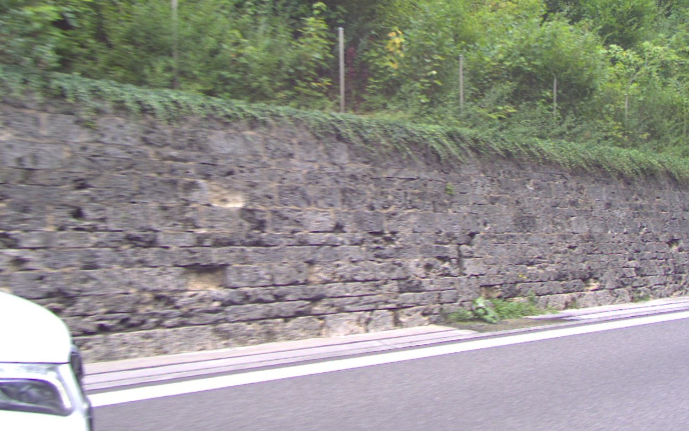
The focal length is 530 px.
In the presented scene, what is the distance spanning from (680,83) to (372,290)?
44.2 ft

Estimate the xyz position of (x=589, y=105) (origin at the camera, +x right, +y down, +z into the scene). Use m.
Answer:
(5.51, -2.38, 12.40)

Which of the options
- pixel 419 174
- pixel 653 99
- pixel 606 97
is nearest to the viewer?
pixel 419 174

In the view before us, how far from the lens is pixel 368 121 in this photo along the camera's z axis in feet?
25.8

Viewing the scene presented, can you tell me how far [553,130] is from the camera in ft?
35.4

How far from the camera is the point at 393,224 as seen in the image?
7.67m

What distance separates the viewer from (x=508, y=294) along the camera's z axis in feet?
28.5

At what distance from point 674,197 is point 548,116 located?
4.07 m

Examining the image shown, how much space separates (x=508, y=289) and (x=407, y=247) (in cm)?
212

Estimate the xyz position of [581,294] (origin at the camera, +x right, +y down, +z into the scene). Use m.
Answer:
(4.23, 1.37, 9.78)

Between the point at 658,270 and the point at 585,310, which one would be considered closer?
the point at 585,310

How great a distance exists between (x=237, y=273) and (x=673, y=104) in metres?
12.7

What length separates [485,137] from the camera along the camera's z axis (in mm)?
9220

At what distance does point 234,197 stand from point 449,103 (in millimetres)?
4564

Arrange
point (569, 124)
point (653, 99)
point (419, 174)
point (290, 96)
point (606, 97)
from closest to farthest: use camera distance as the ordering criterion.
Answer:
point (419, 174)
point (290, 96)
point (569, 124)
point (606, 97)
point (653, 99)

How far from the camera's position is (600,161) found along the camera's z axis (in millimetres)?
11068

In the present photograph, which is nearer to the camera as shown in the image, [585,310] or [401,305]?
[401,305]

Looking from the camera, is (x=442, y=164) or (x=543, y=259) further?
(x=543, y=259)

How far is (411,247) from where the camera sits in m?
7.76

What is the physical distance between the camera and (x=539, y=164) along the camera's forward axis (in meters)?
10.0

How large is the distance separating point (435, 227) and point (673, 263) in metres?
6.76

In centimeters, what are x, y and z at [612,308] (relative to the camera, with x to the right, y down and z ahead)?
(447, 151, 919)

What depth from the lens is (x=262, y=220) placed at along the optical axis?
6519 millimetres
